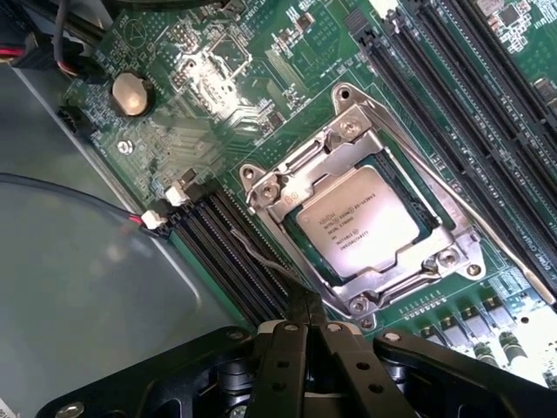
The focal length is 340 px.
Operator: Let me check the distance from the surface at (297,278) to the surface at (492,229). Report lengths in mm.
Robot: Around 90 mm, point to point.
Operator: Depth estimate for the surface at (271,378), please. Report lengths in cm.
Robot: I'd estimate 8.1 cm.
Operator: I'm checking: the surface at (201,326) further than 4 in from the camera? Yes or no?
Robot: yes
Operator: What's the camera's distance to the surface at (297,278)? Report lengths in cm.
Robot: Estimated at 17.4 cm.
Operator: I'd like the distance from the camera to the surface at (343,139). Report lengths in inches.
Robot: 5.7 in.
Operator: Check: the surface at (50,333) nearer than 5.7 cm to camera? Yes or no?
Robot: no
